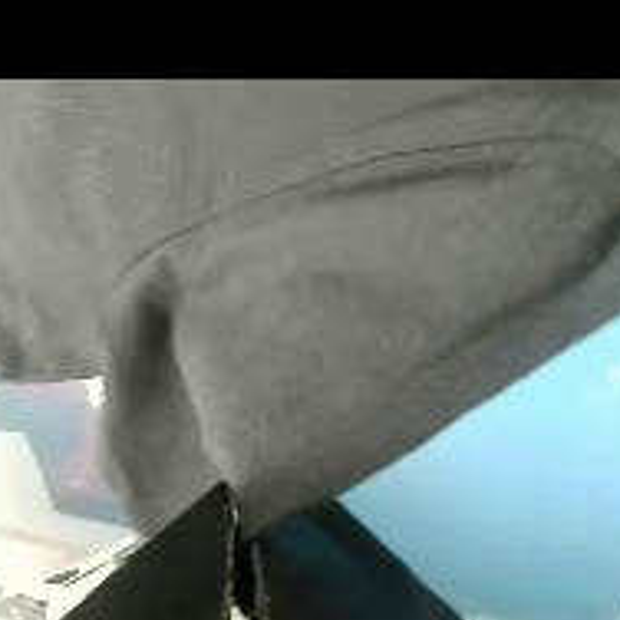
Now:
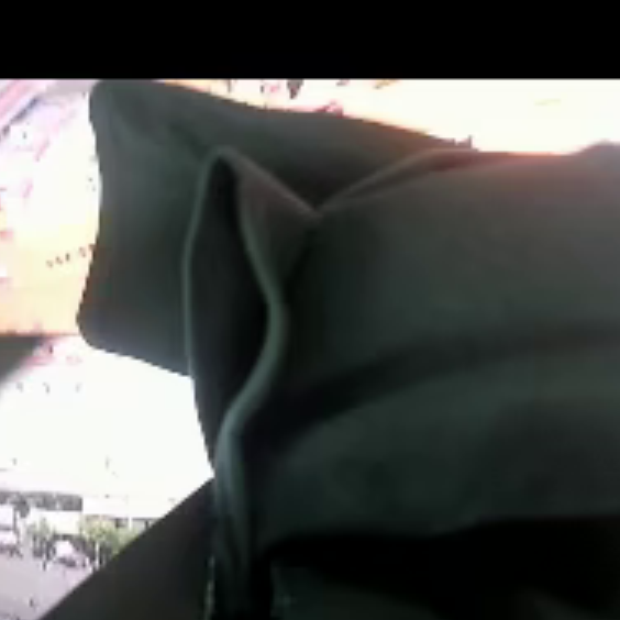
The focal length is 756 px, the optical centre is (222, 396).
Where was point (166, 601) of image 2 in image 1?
on the gripper
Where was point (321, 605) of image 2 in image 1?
on the gripper
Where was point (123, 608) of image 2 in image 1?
on the gripper
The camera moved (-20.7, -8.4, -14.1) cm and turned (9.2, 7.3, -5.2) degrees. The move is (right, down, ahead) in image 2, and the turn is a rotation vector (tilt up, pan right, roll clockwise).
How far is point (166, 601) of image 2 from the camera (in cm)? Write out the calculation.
Same point in image 1: it moves with the camera, so can't triangulate
Estimated depth ≈ 10.7 cm
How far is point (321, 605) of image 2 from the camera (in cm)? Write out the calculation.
Same point in image 1: it moves with the camera, so can't triangulate
Estimated depth ≈ 10.7 cm
